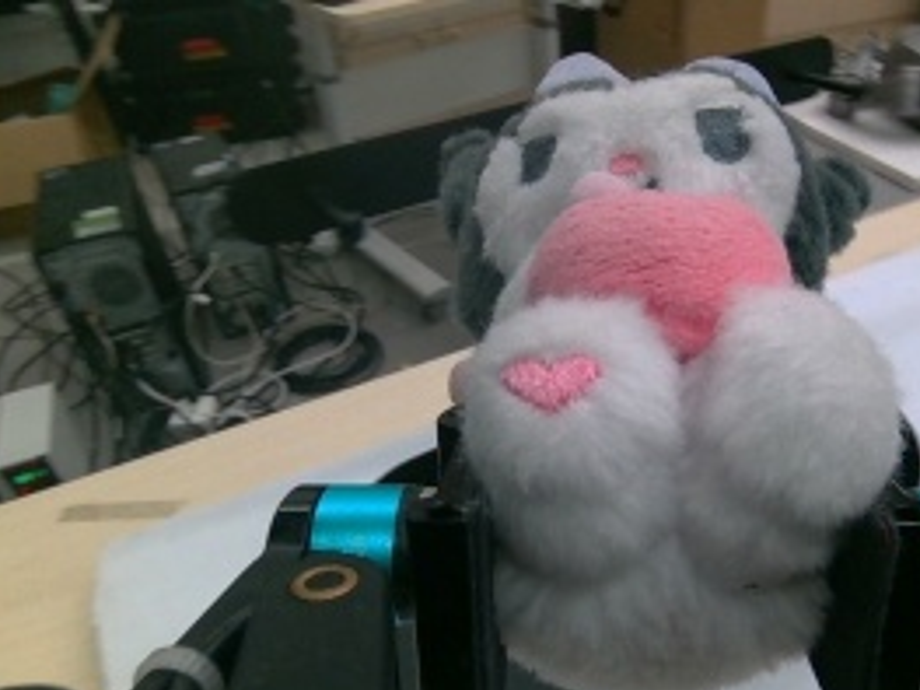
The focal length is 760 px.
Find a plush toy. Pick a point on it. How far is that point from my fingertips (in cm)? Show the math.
Where the fingertips would meet: at (635, 470), depth ~ 11.4 cm
Plush toy: at (676, 387), depth ~ 7.8 cm
Forward = object depth - fingertip depth = 7.8 - 11.4 = -3.6 cm
Right of the fingertips ~ 0.1 cm
Down from the fingertips ~ -1.1 cm
Total distance = sqrt(forward**2 + right**2 + down**2) = sqrt((-3.6)**2 + 0.1**2 + (-1.1)**2) = 3.8 cm
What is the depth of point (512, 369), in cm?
7.8
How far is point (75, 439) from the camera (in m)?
1.318
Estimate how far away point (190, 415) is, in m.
1.423
